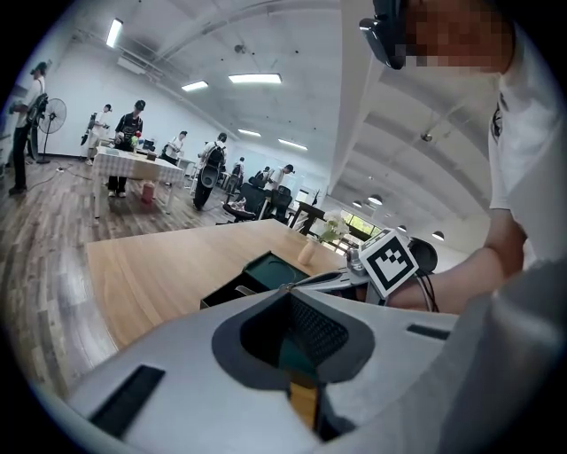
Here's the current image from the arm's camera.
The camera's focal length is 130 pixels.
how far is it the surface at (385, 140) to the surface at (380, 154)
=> 0.80 m or so.
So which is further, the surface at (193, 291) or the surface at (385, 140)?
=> Probably the surface at (385, 140).
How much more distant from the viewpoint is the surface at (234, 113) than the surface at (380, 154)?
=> Close to 1.09 m.
